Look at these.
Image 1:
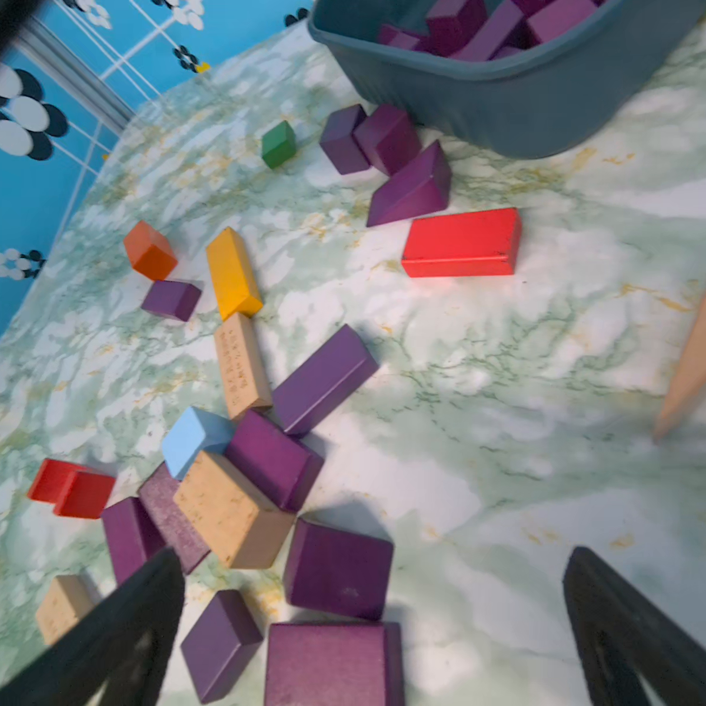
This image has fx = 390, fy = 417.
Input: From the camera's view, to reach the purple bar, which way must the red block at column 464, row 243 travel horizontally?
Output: left
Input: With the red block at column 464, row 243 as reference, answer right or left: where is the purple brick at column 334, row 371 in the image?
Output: left
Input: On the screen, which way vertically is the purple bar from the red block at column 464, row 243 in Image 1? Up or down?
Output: down
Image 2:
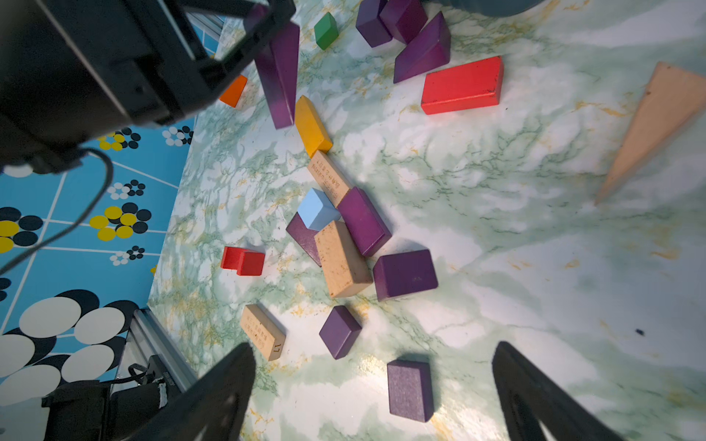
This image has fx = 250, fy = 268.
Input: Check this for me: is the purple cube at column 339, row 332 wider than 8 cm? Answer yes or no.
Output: no
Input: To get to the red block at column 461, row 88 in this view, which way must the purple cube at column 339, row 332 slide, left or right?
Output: right
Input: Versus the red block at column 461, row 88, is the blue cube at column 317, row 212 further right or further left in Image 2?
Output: left
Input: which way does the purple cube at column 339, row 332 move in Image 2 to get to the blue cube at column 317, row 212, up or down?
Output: up
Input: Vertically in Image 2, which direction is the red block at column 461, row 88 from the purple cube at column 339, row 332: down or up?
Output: up
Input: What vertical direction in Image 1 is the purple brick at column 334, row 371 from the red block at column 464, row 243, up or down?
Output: down
